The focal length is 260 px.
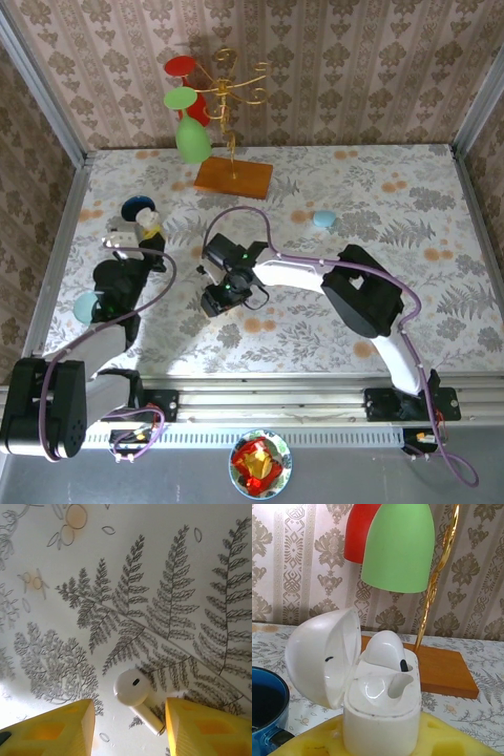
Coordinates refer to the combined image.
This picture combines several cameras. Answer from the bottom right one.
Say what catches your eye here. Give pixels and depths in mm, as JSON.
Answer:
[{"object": "seated earbud", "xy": [383, 650], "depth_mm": 82}, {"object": "white charging case", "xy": [380, 708], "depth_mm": 61}, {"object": "lid", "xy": [324, 655], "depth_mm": 63}]

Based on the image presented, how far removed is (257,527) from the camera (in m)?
0.44

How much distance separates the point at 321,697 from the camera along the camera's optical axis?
6.4 cm

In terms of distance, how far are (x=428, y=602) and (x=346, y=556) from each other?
0.15 metres

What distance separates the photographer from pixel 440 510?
0.49 meters

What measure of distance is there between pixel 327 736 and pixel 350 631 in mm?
35

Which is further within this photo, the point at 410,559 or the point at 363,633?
the point at 363,633

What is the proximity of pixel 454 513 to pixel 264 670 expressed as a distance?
0.30 metres

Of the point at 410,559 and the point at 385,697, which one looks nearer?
the point at 385,697

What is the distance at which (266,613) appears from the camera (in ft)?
1.70

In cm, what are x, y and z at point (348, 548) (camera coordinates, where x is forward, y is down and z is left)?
(39.6, -12.4, 4.5)

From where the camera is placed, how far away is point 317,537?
0.47 meters

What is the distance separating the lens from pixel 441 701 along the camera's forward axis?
0.40m

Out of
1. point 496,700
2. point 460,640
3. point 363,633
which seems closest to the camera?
point 496,700

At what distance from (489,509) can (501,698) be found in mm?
362

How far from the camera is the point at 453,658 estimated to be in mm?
489

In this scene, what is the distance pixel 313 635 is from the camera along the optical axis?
66 millimetres

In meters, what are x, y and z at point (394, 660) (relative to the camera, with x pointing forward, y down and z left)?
(0.081, 0.010, -0.005)
